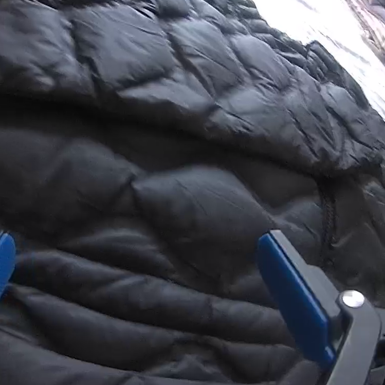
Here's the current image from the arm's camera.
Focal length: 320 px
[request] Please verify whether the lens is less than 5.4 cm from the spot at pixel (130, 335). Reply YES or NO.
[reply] NO.
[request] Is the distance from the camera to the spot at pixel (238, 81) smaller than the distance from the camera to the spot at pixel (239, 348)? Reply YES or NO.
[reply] NO.
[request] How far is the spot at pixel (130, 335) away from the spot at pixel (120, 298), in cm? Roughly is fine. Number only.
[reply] 2
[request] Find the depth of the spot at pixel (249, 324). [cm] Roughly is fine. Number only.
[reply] 16
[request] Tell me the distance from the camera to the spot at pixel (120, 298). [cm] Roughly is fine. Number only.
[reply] 13
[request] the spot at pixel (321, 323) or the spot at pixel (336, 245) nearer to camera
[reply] spot at pixel (321, 323)
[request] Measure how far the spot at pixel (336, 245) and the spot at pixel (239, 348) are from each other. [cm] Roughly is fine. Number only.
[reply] 12
